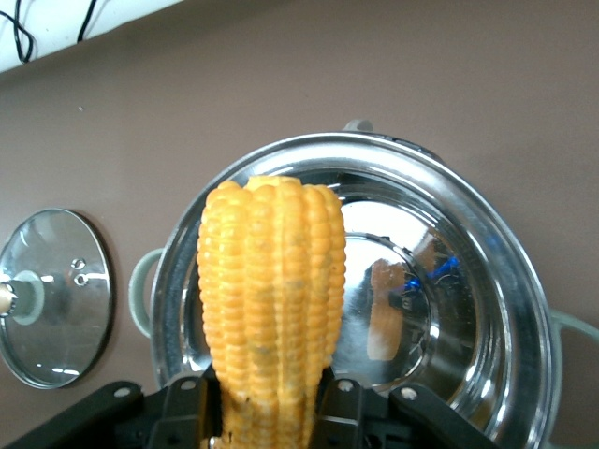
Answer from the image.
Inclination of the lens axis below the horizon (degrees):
67 degrees
